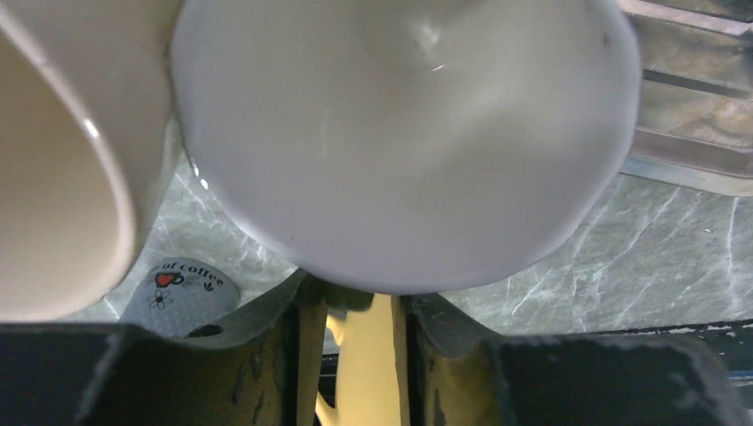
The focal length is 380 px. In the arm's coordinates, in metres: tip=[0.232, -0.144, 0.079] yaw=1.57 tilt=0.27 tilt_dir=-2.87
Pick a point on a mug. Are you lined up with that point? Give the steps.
Mug: at (90, 130)
Going straight down, the gripper lands at: (359, 260)
Gap right in the picture ≈ -0.024 m
Gap up in the picture ≈ 0.083 m
Picture right, in the arm's axes = (cos(yaw), sin(yaw)) = (cos(1.57), sin(1.57)) = (0.001, 1.000)
Picture up, in the arm's axes = (-sin(yaw), cos(yaw)) = (-1.000, 0.001)
Move = gap right × picture right + gap up × picture up = -0.024 × (0.001, 1.000) + 0.083 × (-1.000, 0.001) = (-0.083, -0.024) m
New position = tip + move = (0.232, -0.144) + (-0.083, -0.024) = (0.149, -0.168) m
Length of the move = √((-0.083)² + (-0.024)²) = 0.086 m
Lined up (within 0.02 m)? 0.086 ≥ 0.02, so no
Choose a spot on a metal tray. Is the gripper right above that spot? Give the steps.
Metal tray: at (691, 151)
Going straight down, the gripper lands at: (359, 260)
Gap right in the picture ≈ 0.151 m
Gap up in the picture ≈ 0.022 m
Picture right, in the arm's axes = (cos(yaw), sin(yaw)) = (cos(1.57), sin(1.57)) = (0.001, 1.000)
Picture up, in the arm's axes = (-sin(yaw), cos(yaw)) = (-1.000, 0.001)
Move = gap right × picture right + gap up × picture up = 0.151 × (0.001, 1.000) + 0.022 × (-1.000, 0.001) = (-0.022, 0.151) m
New position = tip + move = (0.232, -0.144) + (-0.022, 0.151) = (0.210, 0.007) m
Length of the move = √((-0.022)² + 0.151²) = 0.153 m
Lined up (within 0.02 m)? 0.153 ≥ 0.02, so no
